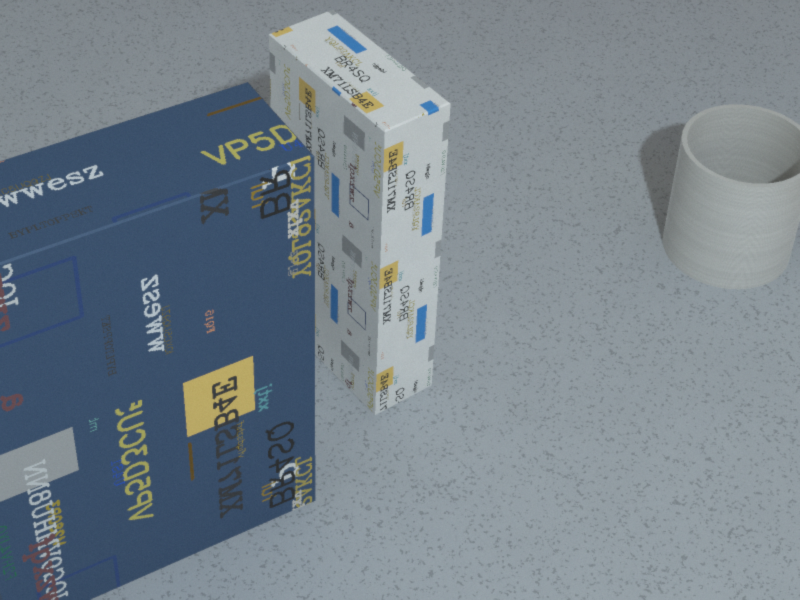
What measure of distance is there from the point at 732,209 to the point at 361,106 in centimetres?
26.1

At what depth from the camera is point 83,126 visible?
1.057m

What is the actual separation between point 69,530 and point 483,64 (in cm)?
49.7

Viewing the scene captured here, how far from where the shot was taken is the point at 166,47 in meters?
1.122

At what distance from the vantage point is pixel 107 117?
3.492ft

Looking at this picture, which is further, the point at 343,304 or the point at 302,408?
the point at 343,304

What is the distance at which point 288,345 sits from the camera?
29.66 inches

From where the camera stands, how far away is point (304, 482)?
2.706ft

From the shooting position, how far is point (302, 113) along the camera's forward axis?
0.812 m

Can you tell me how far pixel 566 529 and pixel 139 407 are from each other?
23.4 cm

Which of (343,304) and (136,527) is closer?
(136,527)

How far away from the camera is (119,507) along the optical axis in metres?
0.760

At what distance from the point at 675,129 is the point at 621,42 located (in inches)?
3.94

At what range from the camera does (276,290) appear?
0.726 m

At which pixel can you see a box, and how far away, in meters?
[368, 202], 0.793 meters

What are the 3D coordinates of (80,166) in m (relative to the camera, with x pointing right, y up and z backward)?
(-0.130, 0.054, -0.677)

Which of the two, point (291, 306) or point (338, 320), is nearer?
point (291, 306)

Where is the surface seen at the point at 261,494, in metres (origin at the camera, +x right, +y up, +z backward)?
(-0.068, -0.095, -0.812)
